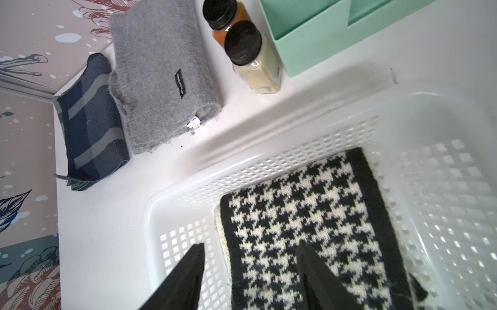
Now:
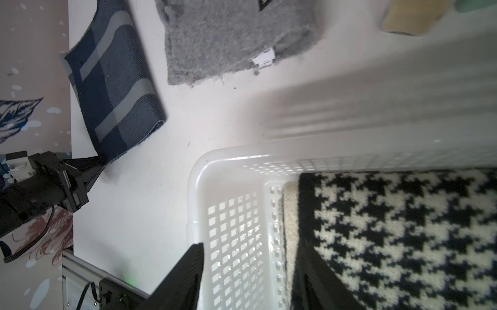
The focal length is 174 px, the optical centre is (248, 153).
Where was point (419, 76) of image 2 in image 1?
[282, 115]
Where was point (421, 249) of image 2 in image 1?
[288, 222]
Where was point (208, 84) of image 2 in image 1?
[163, 147]
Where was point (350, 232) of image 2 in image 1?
[252, 225]
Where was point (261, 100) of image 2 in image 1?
[199, 150]
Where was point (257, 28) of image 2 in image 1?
[182, 108]
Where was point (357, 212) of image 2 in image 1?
[252, 210]
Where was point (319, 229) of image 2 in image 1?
[237, 230]
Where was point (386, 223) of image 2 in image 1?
[267, 211]
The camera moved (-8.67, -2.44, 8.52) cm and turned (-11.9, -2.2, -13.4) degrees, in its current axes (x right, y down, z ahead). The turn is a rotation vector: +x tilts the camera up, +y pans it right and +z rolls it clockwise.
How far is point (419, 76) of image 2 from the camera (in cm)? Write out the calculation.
In image 1: (282, 115)
Lens distortion: small
With the camera's turn undone = (282, 115) rotated by (11.9, 2.2, 13.4) degrees = (304, 85)
Parallax in x = 304 - 419 = -115 px
Pixels from centre = 304 - 248 = 56 px
Depth = (focal length · move right - pixels from centre · move ahead) / parallax = (174 · (-8.67) - 56 · 8.52) / (-115) = (-1508.58 - 477.12) / (-115) = -1985.7 / (-115) = 17.3 cm
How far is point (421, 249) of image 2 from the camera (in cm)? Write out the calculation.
In image 1: (288, 222)
Lens distortion: small, but non-square pixels can throw off triangulation
Estimated depth ≈ 12.8 cm
